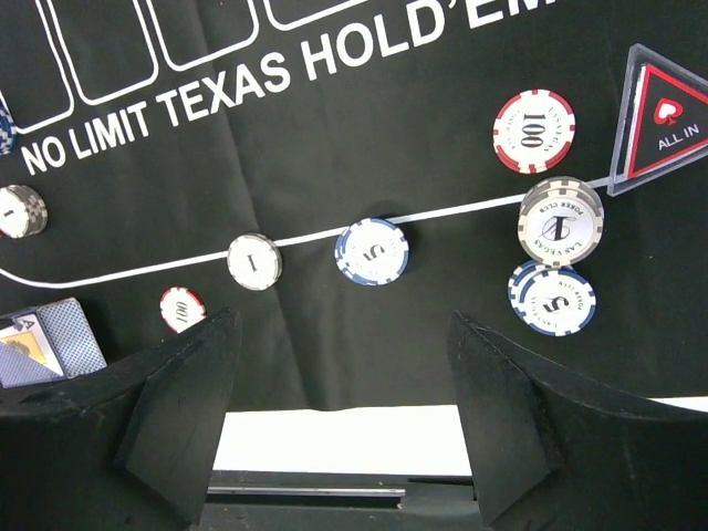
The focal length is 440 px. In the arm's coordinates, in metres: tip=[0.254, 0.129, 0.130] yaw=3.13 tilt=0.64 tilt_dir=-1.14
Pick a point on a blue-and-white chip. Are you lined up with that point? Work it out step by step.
Blue-and-white chip: pixel (372, 248)
Where the gripper would land if lowered vertically: (404, 244)
Offset right in the picture ≈ -0.019 m
Offset up in the picture ≈ -0.004 m
Picture right, in the arm's axes = (cos(yaw), sin(yaw)) = (cos(3.13), sin(3.13)) = (-1.000, 0.012)
Picture up, in the arm's axes = (-sin(yaw), cos(yaw)) = (-0.012, -1.000)
Move = offset right × picture right + offset up × picture up = -0.019 × (-1.000, 0.012) + (-0.004) × (-0.012, -1.000) = (0.019, 0.004) m
Target = tip + move = (0.254, 0.129) + (0.019, 0.004) = (0.273, 0.133) m
Length of the move = √(0.019² + 0.004²) = 0.019 m
Lined up (within 0.02 m)? 0.019 < 0.02, so yes
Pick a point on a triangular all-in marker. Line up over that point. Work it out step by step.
Triangular all-in marker: pixel (662, 129)
Where the gripper would land if lowered vertically: (404, 244)
Offset right in the picture ≈ 0.120 m
Offset up in the picture ≈ 0.062 m
Picture right, in the arm's axes = (cos(yaw), sin(yaw)) = (cos(3.13), sin(3.13)) = (-1.000, 0.012)
Picture up, in the arm's axes = (-sin(yaw), cos(yaw)) = (-0.012, -1.000)
Move = offset right × picture right + offset up × picture up = 0.120 × (-1.000, 0.012) + 0.062 × (-0.012, -1.000) = (-0.121, -0.061) m
Target = tip + move = (0.254, 0.129) + (-0.121, -0.061) = (0.133, 0.068) m
Length of the move = √((-0.121)² + (-0.061)²) = 0.136 m
Lined up before the move (within 0.02 m)? 0.136 ≥ 0.02, so no
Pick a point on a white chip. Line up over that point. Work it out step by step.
White chip: pixel (254, 260)
Where the gripper would land if lowered vertically: (404, 244)
Offset right in the picture ≈ -0.106 m
Offset up in the picture ≈ -0.024 m
Picture right, in the arm's axes = (cos(yaw), sin(yaw)) = (cos(3.13), sin(3.13)) = (-1.000, 0.012)
Picture up, in the arm's axes = (-sin(yaw), cos(yaw)) = (-0.012, -1.000)
Move = offset right × picture right + offset up × picture up = -0.106 × (-1.000, 0.012) + (-0.024) × (-0.012, -1.000) = (0.106, 0.023) m
Target = tip + move = (0.254, 0.129) + (0.106, 0.023) = (0.360, 0.152) m
Length of the move = √(0.106² + 0.023²) = 0.108 m
Lined up before the move (within 0.02 m)? 0.108 ≥ 0.02, so no
